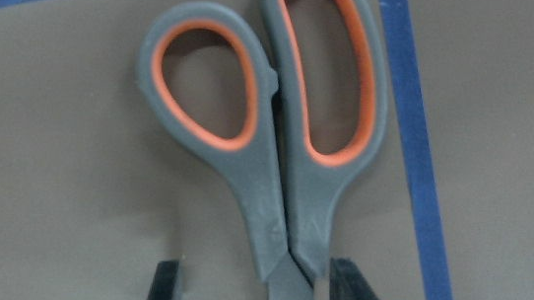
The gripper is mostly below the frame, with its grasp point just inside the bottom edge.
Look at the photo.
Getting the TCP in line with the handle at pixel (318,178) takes 0.02 metres to the right and 0.04 metres up.
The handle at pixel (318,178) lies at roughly 0.15 metres from the camera.
